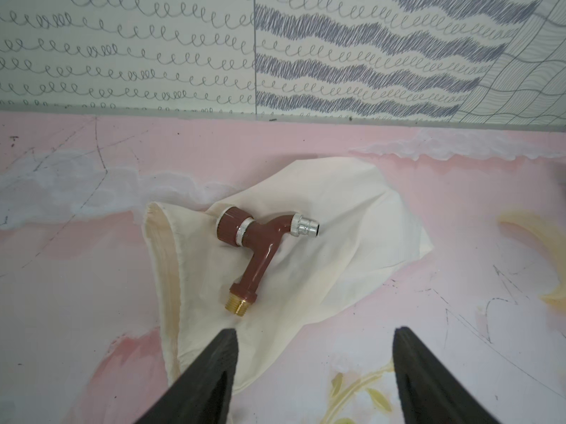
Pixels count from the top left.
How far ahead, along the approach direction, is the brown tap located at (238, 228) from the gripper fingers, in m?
That'd be 0.159 m.
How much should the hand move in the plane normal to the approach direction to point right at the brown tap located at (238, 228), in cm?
Go 8.4 cm left and 5.0 cm down.
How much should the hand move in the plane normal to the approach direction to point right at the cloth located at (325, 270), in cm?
Move 1.0 cm right and 7.6 cm down.
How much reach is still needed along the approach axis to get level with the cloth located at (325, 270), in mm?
Something like 127 mm.
